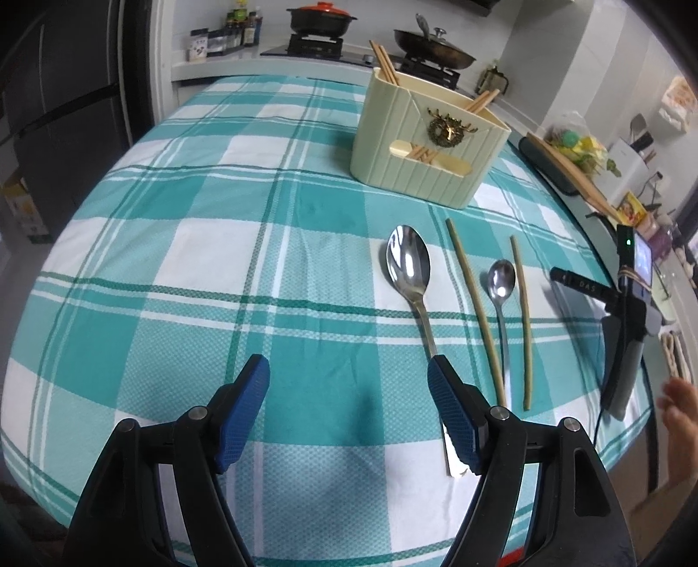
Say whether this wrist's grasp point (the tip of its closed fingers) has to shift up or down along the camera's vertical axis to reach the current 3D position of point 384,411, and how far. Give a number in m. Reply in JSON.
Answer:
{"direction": "down", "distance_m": 0.042}

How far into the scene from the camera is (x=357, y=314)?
0.192 meters

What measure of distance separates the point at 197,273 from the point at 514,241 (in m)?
0.352

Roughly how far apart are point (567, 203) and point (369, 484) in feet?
2.150

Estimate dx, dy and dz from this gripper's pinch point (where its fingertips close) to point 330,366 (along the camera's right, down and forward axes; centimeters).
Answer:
(-1.0, 1.5, 3.6)

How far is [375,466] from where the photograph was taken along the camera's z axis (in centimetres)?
13.4

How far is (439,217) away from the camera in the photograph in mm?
281

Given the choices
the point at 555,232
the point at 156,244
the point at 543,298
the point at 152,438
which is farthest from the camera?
the point at 555,232

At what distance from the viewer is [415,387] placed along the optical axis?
0.169 m

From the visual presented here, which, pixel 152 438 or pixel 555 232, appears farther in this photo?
pixel 555 232

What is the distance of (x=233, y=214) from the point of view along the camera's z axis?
22.4 centimetres

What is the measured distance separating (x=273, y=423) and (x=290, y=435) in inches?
0.47

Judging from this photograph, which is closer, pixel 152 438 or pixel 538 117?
pixel 152 438

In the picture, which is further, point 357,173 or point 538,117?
point 538,117

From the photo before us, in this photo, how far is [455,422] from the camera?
0.273 ft

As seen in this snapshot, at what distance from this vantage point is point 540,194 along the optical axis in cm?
44.2

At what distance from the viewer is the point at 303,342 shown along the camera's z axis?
172 millimetres

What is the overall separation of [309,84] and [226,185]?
471 mm

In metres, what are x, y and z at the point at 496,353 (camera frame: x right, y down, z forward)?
(0.121, 0.052, 0.190)

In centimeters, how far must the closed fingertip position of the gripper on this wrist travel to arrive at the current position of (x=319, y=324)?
5.6

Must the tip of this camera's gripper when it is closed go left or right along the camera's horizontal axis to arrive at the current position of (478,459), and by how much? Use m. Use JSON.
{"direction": "right", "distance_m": 0.040}

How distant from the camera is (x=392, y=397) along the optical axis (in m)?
0.162

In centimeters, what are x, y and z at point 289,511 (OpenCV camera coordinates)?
(-3.1, 12.3, 10.9)

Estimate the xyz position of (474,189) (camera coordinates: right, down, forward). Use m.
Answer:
(0.151, -0.117, 0.278)

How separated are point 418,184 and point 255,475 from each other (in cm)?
30.5

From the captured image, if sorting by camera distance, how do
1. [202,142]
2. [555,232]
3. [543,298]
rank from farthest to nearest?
[555,232]
[202,142]
[543,298]

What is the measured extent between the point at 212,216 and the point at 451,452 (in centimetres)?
26.7
